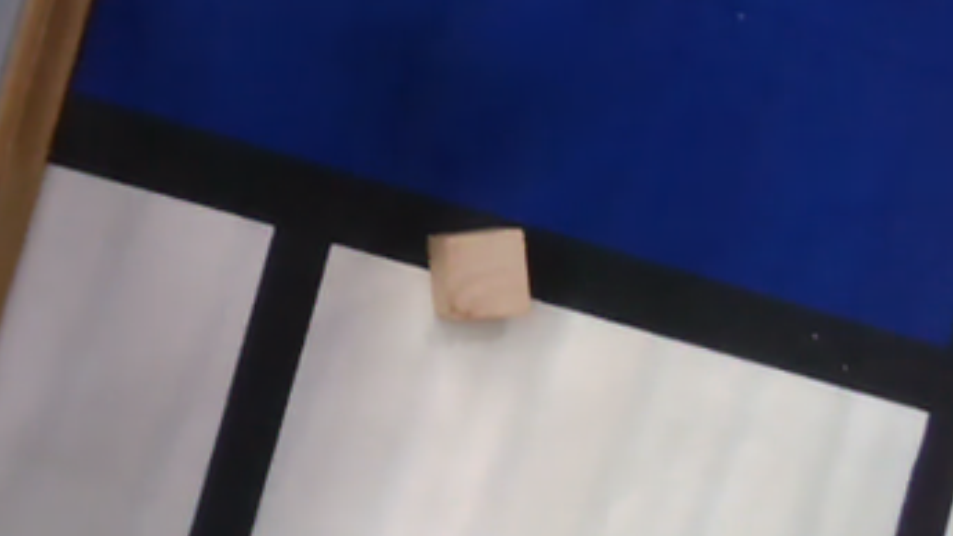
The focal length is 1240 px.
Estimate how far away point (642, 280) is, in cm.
46.9
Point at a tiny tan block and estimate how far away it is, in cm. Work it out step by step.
Pixel: (482, 258)
Edges: (431, 281), (525, 271)
Size in the image = √((525 − 431)² + (281 − 271)²) = 95 px
Actual size ≈ 3.4 cm
Depth = focal length × actual size / size in the image = 1240 × 3.4 / 95 = 44.4 cm
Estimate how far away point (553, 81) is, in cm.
46.1
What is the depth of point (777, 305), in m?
0.48
